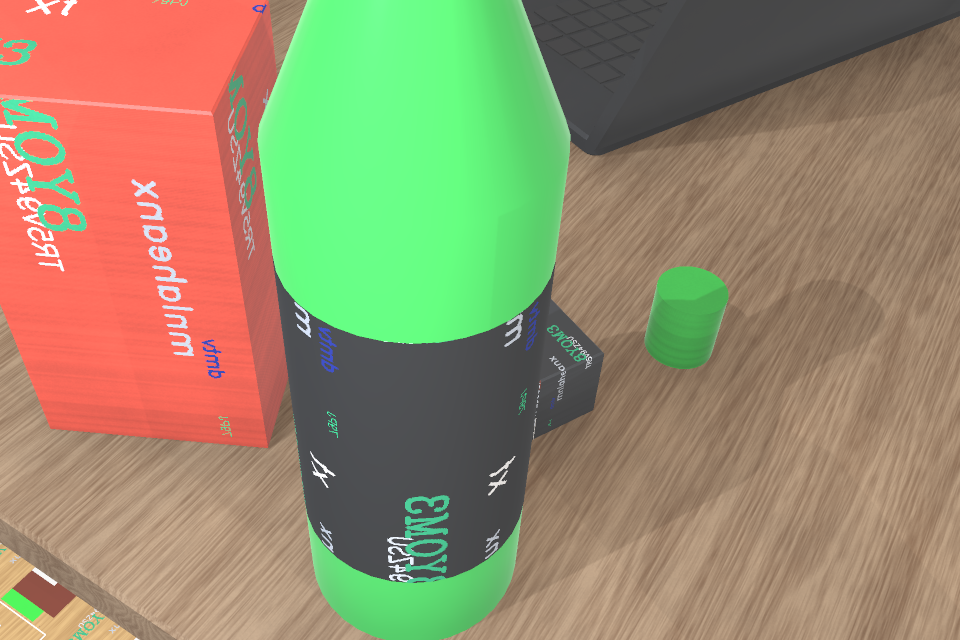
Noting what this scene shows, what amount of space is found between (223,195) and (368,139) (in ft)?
0.387

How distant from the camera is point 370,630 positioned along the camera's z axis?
0.344 meters

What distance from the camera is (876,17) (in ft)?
2.007

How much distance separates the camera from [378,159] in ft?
0.688

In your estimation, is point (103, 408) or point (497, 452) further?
point (103, 408)

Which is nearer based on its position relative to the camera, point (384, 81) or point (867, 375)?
point (384, 81)

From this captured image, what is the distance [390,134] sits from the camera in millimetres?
208

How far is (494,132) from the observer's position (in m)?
0.213

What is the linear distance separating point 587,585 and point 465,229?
0.193m

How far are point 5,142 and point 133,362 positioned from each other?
99 mm

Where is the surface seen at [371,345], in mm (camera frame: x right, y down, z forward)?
(-27, 6, 242)

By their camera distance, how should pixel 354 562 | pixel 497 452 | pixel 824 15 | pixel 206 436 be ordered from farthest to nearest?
pixel 824 15 > pixel 206 436 > pixel 354 562 > pixel 497 452

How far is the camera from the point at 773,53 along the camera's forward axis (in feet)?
1.868

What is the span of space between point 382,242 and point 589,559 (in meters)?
0.198

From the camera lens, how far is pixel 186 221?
32.1 centimetres

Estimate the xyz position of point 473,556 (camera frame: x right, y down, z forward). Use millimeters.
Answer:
(-2, 76, 316)

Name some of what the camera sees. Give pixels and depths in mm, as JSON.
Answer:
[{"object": "box", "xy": [140, 216], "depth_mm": 321}]

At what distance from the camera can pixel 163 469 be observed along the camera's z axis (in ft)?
1.288
